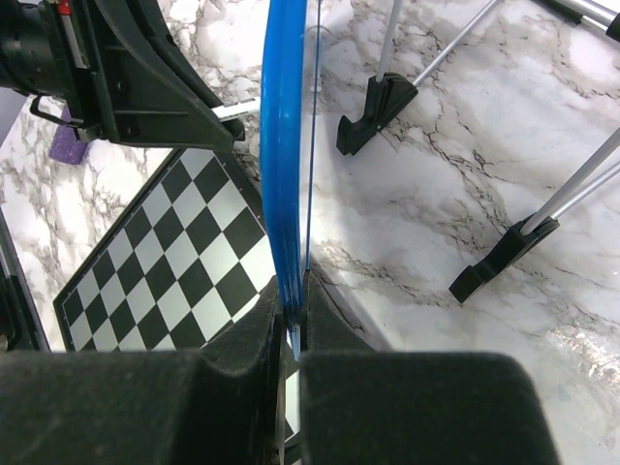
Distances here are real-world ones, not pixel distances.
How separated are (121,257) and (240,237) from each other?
0.564 feet

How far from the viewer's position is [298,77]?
7.2 centimetres

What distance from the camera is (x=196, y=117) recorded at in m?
0.25

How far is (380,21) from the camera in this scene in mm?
329

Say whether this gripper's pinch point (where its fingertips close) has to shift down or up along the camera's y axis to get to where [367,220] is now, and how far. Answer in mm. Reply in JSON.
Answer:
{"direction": "up", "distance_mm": 31}

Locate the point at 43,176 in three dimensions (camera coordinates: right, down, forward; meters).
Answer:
(-0.422, -0.090, 0.588)

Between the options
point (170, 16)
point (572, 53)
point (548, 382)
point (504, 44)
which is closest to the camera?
point (548, 382)

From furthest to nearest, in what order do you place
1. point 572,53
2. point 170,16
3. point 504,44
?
1. point 170,16
2. point 504,44
3. point 572,53

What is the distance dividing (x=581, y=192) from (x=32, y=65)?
363 mm

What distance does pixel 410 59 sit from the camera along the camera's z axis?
0.31 m

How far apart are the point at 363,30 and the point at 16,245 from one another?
613 mm

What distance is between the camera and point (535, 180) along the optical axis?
0.25m

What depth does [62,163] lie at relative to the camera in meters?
0.56

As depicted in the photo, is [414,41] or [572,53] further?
[414,41]

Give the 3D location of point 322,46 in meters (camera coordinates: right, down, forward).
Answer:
(0.009, -0.177, 0.355)

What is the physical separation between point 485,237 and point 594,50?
139mm

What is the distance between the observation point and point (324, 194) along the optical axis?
330 millimetres

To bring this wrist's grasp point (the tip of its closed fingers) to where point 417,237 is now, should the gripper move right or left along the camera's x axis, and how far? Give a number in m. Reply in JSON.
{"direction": "right", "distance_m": 0.084}

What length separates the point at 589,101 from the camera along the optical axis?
242 mm

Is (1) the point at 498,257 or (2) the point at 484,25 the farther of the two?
(2) the point at 484,25

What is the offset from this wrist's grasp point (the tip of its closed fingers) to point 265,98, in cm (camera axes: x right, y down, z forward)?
(-0.3, -4.6, -7.7)

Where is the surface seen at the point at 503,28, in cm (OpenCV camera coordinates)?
(14.0, -15.1, 27.6)

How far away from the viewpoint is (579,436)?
0.22 metres

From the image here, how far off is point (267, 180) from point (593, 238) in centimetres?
23.7

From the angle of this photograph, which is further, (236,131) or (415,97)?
(415,97)

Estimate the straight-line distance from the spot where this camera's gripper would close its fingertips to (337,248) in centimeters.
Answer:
16.9

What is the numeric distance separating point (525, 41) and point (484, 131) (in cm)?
6.9
